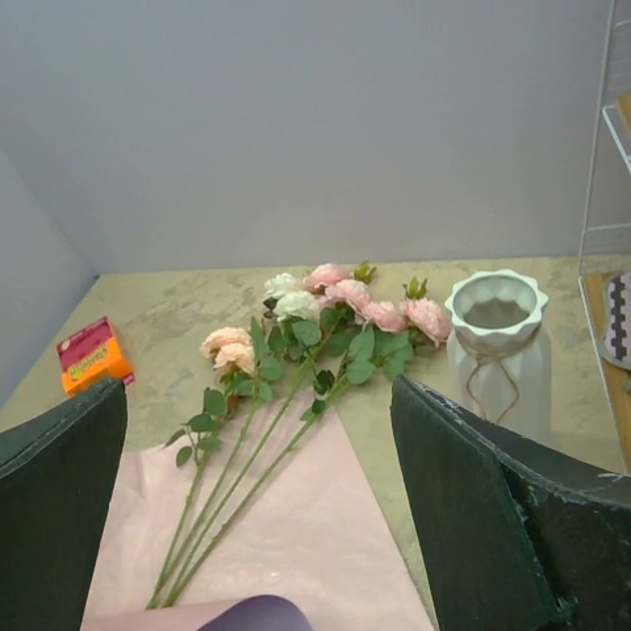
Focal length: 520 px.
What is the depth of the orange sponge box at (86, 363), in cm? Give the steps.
Actual size ~ 10.6 cm
Opposite edges: (62, 375), (119, 348)
Size in the image = sqrt((119 - 62)**2 + (375 - 348)**2) = 63 px
Distance = focal length * actual size / size in the image = 520 * 10.6 / 63 = 87.5 cm
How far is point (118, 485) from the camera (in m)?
0.701
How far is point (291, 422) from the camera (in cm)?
67.3
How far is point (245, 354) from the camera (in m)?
0.718
